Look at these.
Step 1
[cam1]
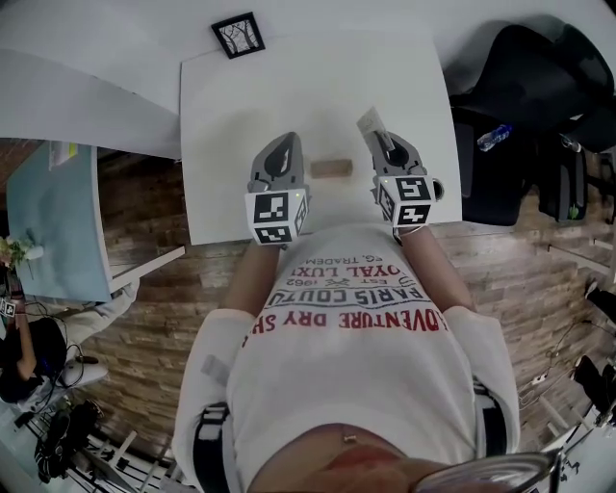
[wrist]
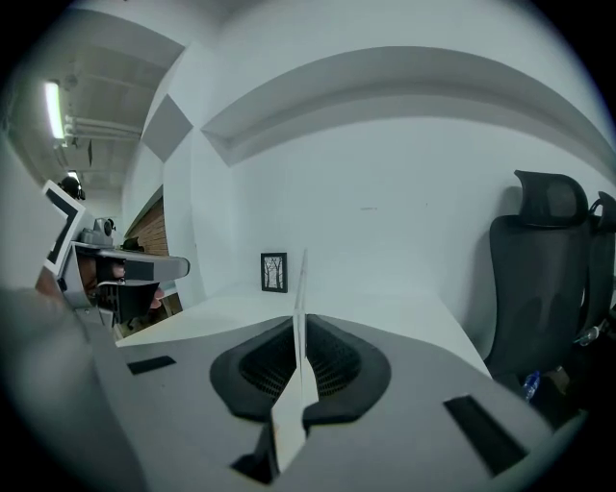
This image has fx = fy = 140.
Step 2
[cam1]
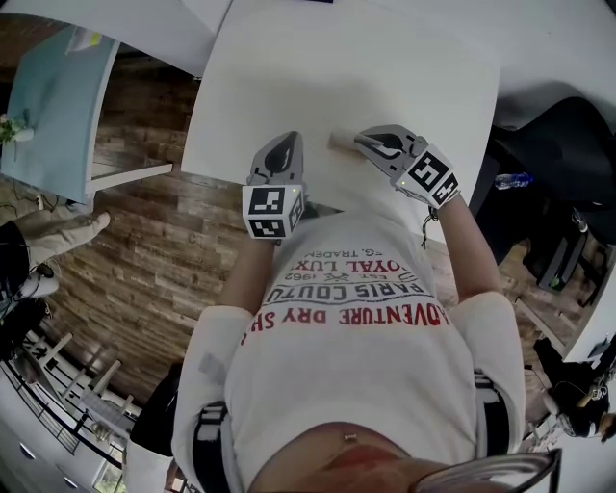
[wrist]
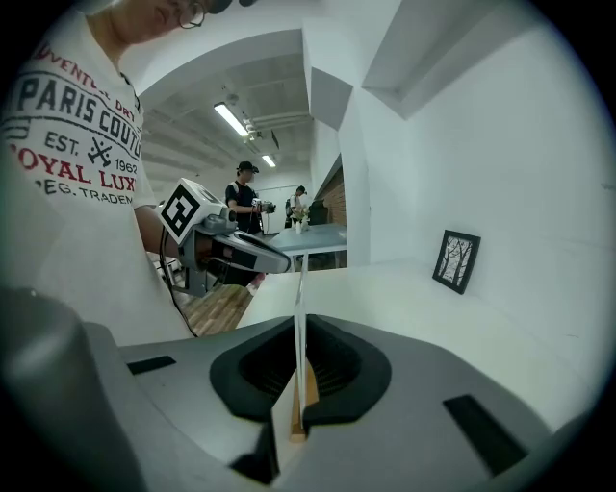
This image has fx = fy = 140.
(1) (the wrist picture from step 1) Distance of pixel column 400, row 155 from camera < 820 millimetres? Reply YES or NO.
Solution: YES.
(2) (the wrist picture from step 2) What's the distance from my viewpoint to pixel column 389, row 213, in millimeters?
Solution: It's 498 millimetres away.
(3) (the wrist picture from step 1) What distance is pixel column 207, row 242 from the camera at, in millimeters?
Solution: That's 524 millimetres.
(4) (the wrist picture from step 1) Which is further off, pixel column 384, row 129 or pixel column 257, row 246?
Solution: It's pixel column 257, row 246.
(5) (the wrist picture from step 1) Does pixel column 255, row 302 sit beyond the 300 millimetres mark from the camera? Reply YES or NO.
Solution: YES.
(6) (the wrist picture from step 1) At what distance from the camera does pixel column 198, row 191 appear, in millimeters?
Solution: Looks like 484 millimetres.
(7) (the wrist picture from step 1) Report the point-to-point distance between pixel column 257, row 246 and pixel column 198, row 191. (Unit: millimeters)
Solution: Around 329 millimetres, point to point.
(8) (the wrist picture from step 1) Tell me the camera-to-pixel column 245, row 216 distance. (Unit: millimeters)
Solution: The camera is 610 millimetres from pixel column 245, row 216.
